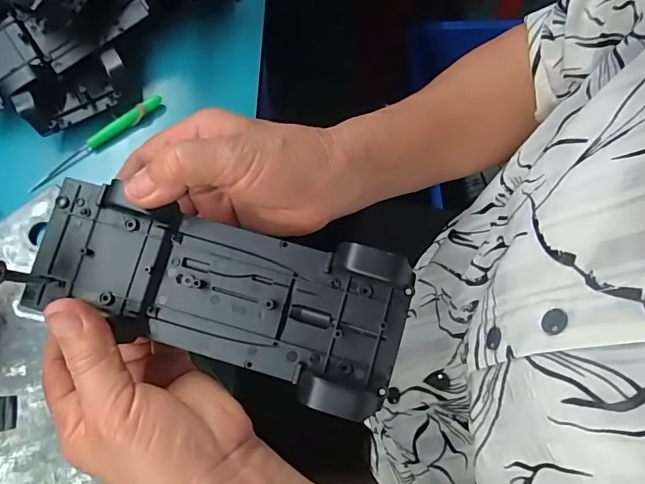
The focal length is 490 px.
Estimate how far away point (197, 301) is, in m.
0.232
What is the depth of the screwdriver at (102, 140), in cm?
36.8
